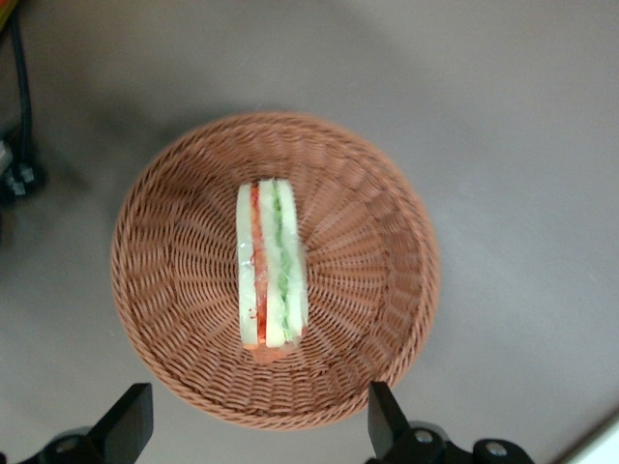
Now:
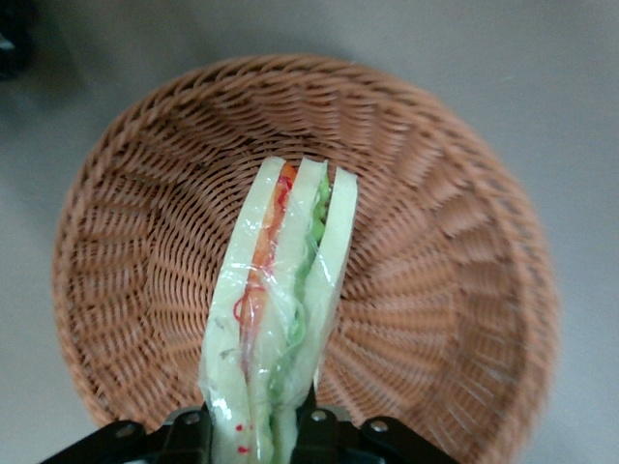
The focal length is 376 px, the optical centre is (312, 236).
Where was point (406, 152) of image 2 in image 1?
[307, 150]
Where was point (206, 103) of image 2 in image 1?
[179, 165]
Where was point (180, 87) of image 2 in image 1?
[161, 161]
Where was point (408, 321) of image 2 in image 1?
[353, 251]
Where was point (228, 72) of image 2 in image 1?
[187, 143]
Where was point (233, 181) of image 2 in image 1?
[211, 207]
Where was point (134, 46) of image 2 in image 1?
[113, 147]
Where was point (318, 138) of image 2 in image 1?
[253, 161]
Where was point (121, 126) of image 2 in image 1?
[133, 197]
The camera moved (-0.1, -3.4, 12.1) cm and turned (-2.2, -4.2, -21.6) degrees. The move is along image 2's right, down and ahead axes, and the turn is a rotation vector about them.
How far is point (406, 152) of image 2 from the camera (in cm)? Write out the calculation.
In image 1: (307, 150)
Lens distortion: small
Corrected for the turn = (307, 150) rotated by (2.2, 4.2, 21.6) degrees = (369, 144)
Shift in x = 369 - 406 = -37 px
Pixels from centre = 369 - 312 = 57 px
Depth = (focal length * move right - pixels from centre * move ahead) / shift = (376 * (-0.1) - 57 * 12.1) / (-37) = (-37.6 - 689.7) / (-37) = -727.3 / (-37) = 19.7 cm
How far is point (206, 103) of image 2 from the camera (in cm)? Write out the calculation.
In image 1: (179, 165)
Lens distortion: small
Corrected for the turn = (179, 165) rotated by (2.2, 4.2, 21.6) degrees = (245, 113)
Shift in x = 245 - 206 = 39 px
Pixels from centre = 245 - 312 = -67 px
Depth = (focal length * move right - pixels from centre * move ahead) / shift = (376 * (-0.1) - (-67) * 12.1) / 39 = (-37.6 - (-810.7)) / 39 = 773.1 / 39 = 19.8 cm
